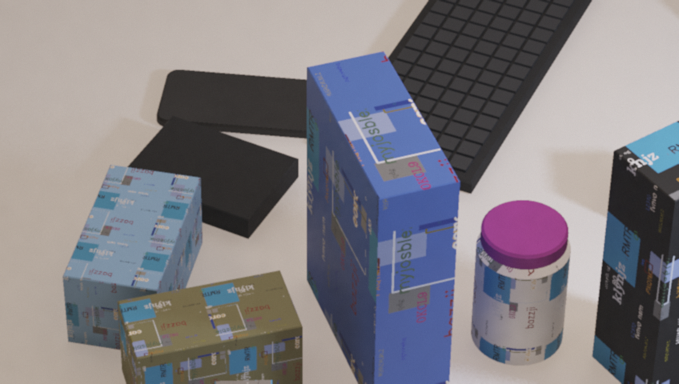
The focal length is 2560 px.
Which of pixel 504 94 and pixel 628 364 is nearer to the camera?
pixel 628 364

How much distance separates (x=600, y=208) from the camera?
6.906 ft

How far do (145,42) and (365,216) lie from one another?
19.79 inches

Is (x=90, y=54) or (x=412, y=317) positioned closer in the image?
(x=412, y=317)

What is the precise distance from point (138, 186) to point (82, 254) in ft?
0.29

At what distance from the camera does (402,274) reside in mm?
1838

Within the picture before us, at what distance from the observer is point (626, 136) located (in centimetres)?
217.5

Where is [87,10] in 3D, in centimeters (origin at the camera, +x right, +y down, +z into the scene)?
(-22.7, -16.4, 230.1)

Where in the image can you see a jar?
(520, 282)

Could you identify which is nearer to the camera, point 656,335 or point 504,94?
point 656,335

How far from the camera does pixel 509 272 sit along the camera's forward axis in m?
1.90

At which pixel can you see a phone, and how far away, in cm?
(236,102), 219.1 cm

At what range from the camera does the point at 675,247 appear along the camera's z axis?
5.996 ft

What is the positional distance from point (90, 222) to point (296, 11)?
402 millimetres

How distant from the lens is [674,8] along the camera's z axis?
2.31 m

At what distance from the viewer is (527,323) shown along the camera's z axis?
1.93 meters

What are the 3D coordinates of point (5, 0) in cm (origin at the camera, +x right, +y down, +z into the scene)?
(-30.2, -17.3, 231.1)

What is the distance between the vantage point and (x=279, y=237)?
207.5 cm

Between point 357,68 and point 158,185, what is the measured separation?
0.22m
